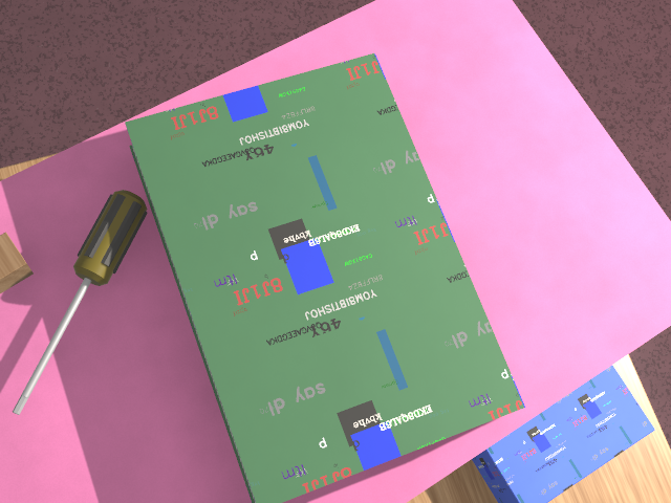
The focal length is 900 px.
Of the book at (319, 277) and the box at (564, 442), which one is farther from the camera?
a) the book
b) the box

b

What's the depth of the screwdriver at (96, 263) in this frame?
a) 20 inches
b) 29 inches

a

Need depth of the surface at (514, 20) from the camera.
a) 101 inches
b) 39 inches
c) 63 inches
d) 24 inches

d

How much distance lies between the surface at (269, 160) and the book at (319, 277), point to point?
a) 3 inches
b) 12 inches
c) 23 inches
d) 6 inches

a

What's the distance from my viewpoint to the surface at (538, 189)?
a) 23 inches
b) 13 inches
c) 70 inches
d) 40 inches

a

depth from camera for the surface at (355, 166)
a) 41 inches
b) 21 inches
c) 30 inches

b

Which one is less deep in the scene, the surface at (332, 0) or the surface at (151, 485)?
a) the surface at (151, 485)
b) the surface at (332, 0)

a

In this picture, how far from the camera is the surface at (269, 160)?
a) 21 inches
b) 12 inches

a

